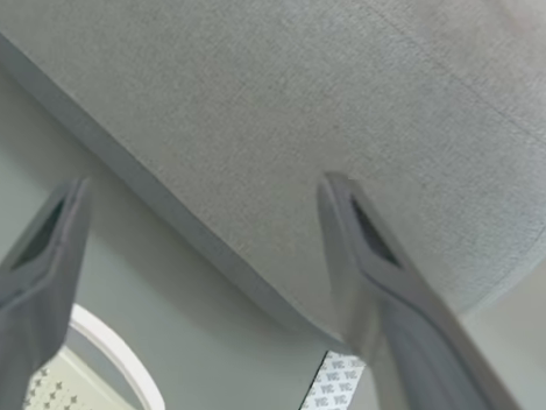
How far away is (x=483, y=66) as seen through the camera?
0.375 metres

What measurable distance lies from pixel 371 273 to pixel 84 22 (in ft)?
1.291

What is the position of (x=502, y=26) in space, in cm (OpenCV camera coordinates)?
(15.4, -12.1, 39.4)

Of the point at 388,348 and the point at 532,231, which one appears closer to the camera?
the point at 388,348

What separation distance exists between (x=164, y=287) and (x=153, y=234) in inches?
2.25

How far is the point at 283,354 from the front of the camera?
559 mm

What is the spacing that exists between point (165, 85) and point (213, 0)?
75 mm

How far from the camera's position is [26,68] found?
48.7 centimetres

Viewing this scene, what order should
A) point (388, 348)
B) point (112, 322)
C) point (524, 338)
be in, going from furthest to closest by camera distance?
point (524, 338) > point (112, 322) > point (388, 348)

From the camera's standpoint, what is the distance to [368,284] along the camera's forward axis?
0.304ft

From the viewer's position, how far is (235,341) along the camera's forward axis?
1.765ft

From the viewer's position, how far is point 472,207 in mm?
383

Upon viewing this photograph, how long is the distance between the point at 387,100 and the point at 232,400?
29.5 centimetres

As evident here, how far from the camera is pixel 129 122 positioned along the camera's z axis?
0.448 meters

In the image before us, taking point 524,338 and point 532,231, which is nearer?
point 532,231

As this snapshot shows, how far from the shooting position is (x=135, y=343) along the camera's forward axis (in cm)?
48.5

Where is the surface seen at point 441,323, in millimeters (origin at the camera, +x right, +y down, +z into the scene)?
(24, 17, 85)

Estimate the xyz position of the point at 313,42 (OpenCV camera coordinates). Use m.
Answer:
(0.026, -0.106, 0.369)

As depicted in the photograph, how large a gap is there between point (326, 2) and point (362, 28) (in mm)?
29

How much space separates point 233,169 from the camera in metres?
0.425

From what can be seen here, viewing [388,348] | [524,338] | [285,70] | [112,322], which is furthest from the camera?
[524,338]

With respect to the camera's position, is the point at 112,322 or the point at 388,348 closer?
the point at 388,348

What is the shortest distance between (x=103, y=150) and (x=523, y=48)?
0.339m
